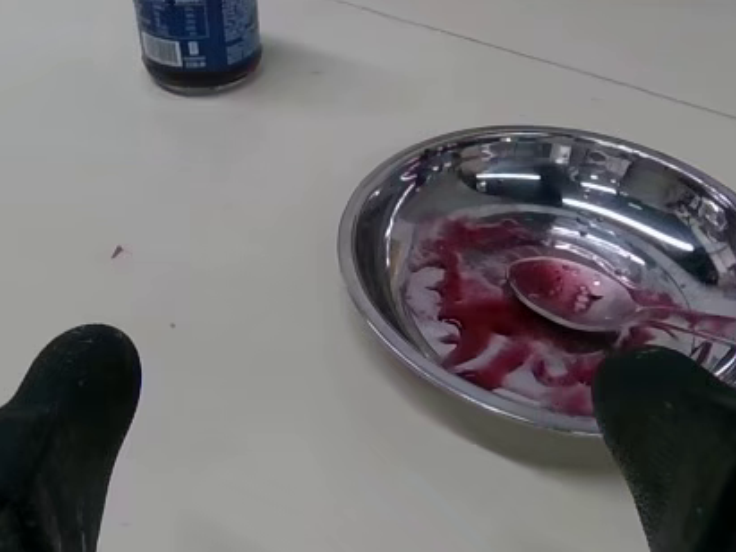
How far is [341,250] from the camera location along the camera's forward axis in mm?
220

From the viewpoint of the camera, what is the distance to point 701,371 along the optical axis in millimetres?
92

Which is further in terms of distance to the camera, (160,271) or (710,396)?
(160,271)

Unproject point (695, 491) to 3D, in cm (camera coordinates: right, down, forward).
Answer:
(3.6, 2.4, 8.0)

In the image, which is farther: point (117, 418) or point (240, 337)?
point (240, 337)

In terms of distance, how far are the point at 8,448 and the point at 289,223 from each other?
0.20 m

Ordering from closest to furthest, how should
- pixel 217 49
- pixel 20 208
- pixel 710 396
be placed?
pixel 710 396 → pixel 20 208 → pixel 217 49

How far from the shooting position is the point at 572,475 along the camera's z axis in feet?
0.63

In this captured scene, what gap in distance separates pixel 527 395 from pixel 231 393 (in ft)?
0.28

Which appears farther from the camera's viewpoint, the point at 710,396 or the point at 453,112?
the point at 453,112

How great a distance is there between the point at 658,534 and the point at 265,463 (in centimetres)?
12.0

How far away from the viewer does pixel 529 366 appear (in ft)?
0.71

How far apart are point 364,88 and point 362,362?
0.552 ft

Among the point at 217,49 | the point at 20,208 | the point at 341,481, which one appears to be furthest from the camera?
the point at 217,49

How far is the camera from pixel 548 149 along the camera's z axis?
27.0cm

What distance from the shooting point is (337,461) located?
19.1 centimetres

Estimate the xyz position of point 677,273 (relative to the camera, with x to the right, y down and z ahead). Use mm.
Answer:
(101, 0, 243)

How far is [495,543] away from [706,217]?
0.14 metres

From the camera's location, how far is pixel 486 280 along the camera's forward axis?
0.789 feet

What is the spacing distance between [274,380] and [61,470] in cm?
13.7

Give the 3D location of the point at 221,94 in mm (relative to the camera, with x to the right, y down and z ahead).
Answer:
(-69, -84, 330)

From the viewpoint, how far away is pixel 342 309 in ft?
0.76

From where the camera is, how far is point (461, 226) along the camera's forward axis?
25.7cm
